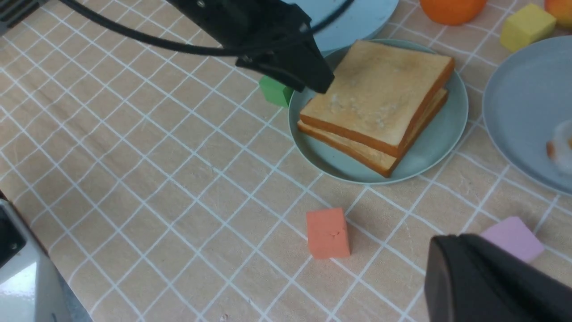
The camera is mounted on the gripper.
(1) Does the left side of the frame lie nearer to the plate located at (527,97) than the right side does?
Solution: no
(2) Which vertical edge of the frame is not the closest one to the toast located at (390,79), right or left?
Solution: left
